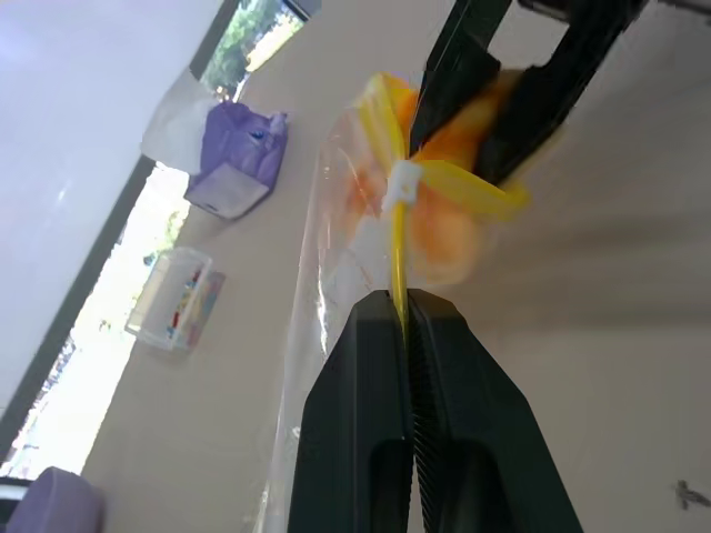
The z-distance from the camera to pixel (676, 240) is 153mm.
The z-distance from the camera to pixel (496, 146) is 139mm.
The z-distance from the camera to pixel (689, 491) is 124mm.
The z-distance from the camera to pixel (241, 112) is 429mm.
